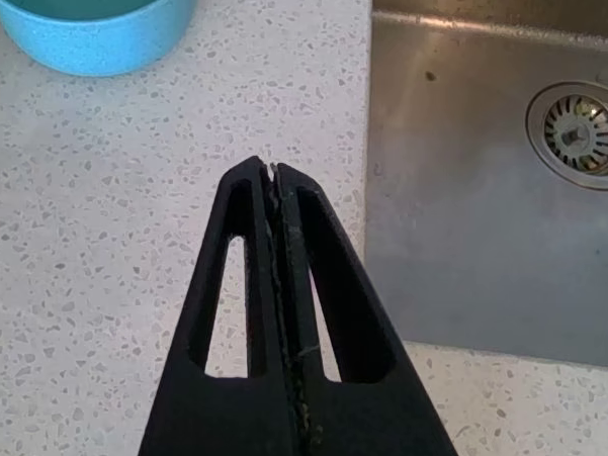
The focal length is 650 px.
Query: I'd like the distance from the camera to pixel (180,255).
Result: The depth is 300 millimetres.
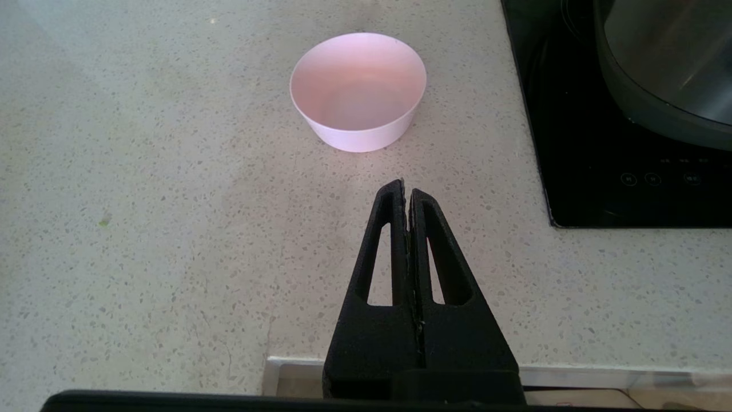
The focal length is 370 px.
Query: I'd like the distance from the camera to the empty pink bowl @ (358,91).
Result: The depth is 369 millimetres.
